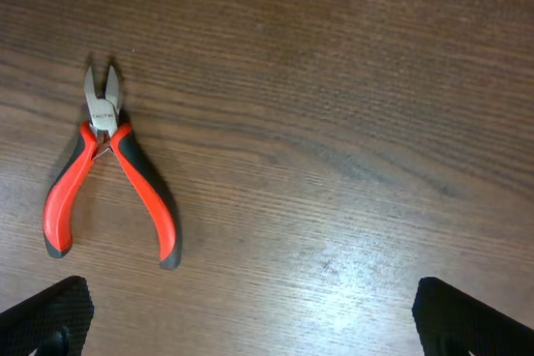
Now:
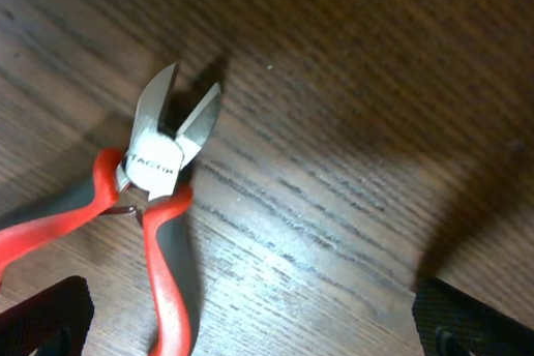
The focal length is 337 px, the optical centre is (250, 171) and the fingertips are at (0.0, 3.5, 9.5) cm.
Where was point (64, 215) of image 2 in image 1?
[77, 161]
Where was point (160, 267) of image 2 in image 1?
[131, 170]
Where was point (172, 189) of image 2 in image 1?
[116, 124]
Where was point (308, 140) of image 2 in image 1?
[170, 74]
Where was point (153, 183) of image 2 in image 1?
[107, 125]
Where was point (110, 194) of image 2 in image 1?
[92, 139]
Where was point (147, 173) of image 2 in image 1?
[101, 121]
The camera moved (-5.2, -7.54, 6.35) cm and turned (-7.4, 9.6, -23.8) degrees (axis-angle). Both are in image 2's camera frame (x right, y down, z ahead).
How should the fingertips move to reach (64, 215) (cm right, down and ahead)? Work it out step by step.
Same point in image 1: (77, 161)
Lens distortion: small
With the camera's turn undone = (77, 161) rotated by (7.4, -9.6, 23.8) degrees = (25, 23)
Parallax in y = 23 - 215 = -192 px
Pixels from centre = 23 - 171 = -148 px
Depth = (focal length * move down - pixels from centre * move ahead) / parallax = (337 * (-7.54) - (-148) * 6.35) / (-192) = (-2540.98 - (-939.8)) / (-192) = -1601.18 / (-192) = 8.3 cm
Right of the camera = (x - centre x) * depth / focal length = (64 - 250) * 8.3 / 337 = -4.6 cm
Down from the camera = (y - centre y) * depth / focal length = (215 - 171) * 8.3 / 337 = 1.1 cm
Offset = (right, down, depth) - fingertips = (-4.6, 1.1, 8.3) - (0.0, 3.5, 9.5) = (-4.6, -2.4, -1.2) cm
Between the fingers? no
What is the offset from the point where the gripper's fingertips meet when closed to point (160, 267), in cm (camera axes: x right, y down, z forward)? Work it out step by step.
Same point in image 1: (131, 170)
Lens distortion: small
With the camera's turn undone = (131, 170) rotated by (7.4, -9.6, 23.8) degrees = (83, 60)
Parallax in y = 60 - 267 = -207 px
Pixels from centre = 60 - 171 = -111 px
Depth = (focal length * move down - pixels from centre * move ahead) / parallax = (337 * (-7.54) - (-111) * 6.35) / (-207) = (-2540.98 - (-704.85)) / (-207) = -1836.13 / (-207) = 8.9 cm
Right of the camera = (x - centre x) * depth / focal length = (160 - 250) * 8.9 / 337 = -2.4 cm
Down from the camera = (y - centre y) * depth / focal length = (267 - 171) * 8.9 / 337 = 2.5 cm
Offset = (right, down, depth) - fingertips = (-2.4, 2.5, 8.9) - (0.0, 3.5, 9.5) = (-2.4, -1.0, -0.6) cm
Between the fingers? maybe
